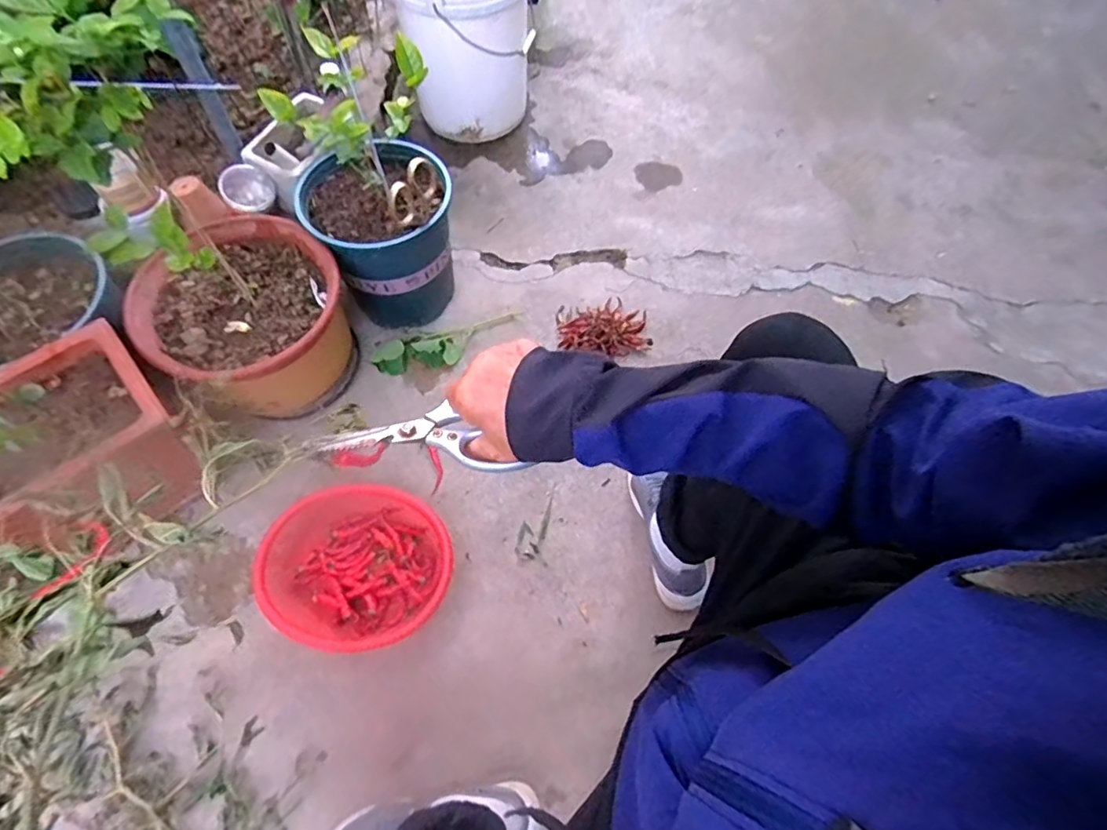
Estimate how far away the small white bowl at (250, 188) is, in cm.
100.5
